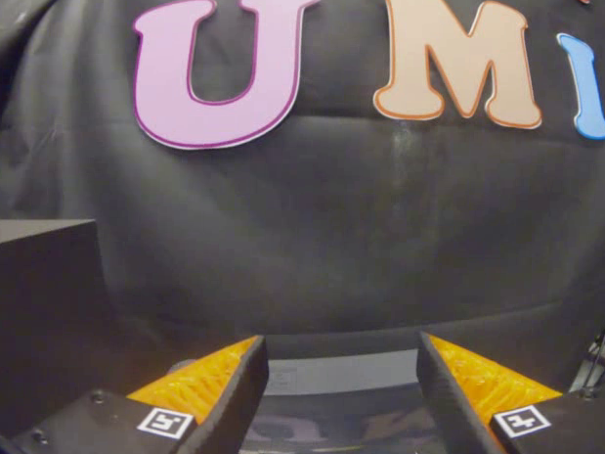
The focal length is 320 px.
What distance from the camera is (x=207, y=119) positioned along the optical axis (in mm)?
399

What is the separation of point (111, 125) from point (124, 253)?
0.226 meters

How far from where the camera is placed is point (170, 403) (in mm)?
81

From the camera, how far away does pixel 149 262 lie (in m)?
0.455

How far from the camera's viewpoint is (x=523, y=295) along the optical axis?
0.467 metres

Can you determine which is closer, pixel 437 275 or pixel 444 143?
pixel 444 143

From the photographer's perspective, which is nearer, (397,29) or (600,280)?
(397,29)

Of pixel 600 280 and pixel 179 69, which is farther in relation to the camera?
pixel 600 280

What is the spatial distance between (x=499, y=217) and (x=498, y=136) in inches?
5.90

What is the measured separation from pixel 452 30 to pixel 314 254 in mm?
444

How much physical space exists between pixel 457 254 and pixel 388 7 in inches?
17.63

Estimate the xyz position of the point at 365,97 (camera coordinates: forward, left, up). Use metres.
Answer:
(0.387, -0.078, 0.197)

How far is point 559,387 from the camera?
54.6 centimetres

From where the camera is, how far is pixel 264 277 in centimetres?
45.6

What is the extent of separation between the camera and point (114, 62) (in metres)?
0.384

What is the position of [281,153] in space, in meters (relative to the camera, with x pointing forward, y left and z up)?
(0.410, 0.029, 0.110)

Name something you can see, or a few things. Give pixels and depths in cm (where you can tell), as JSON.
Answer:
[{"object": "dark box", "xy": [1, 310]}, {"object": "black cloth wall", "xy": [344, 223], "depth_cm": 43.5}]

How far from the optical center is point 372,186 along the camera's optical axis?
0.422 metres
